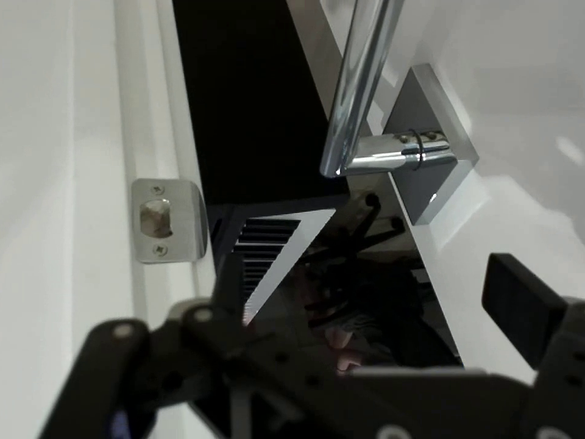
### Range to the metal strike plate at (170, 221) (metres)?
0.241

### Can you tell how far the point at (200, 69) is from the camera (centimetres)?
67.0

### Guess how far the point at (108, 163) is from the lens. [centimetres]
23.9

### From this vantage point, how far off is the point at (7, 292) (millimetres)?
203

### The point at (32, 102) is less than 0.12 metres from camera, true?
no

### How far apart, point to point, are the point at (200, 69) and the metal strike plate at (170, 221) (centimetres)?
49.0

